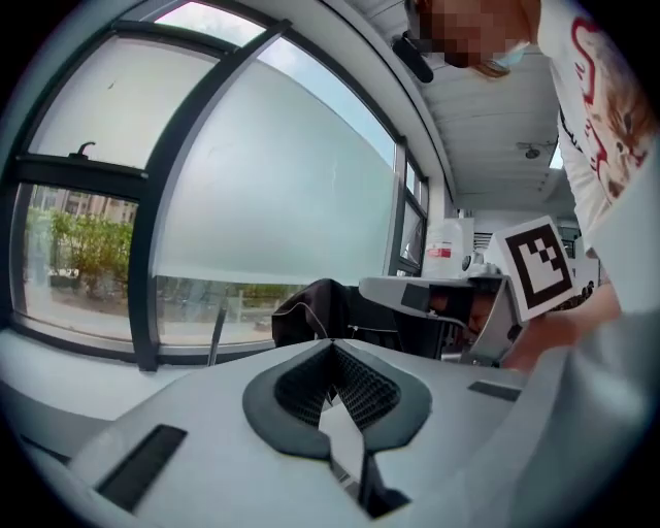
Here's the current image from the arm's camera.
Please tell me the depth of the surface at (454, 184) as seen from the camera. 2350 mm
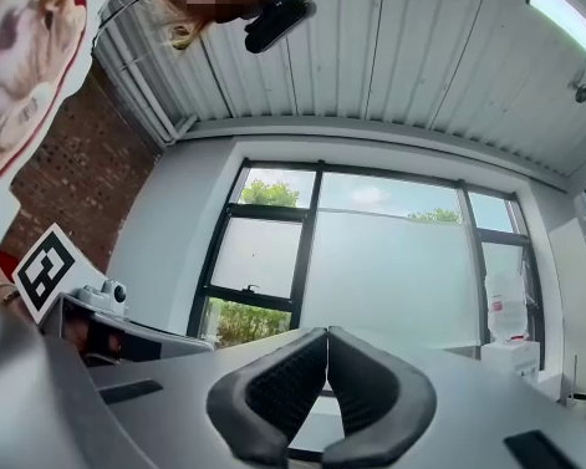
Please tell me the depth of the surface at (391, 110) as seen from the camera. 1520 mm
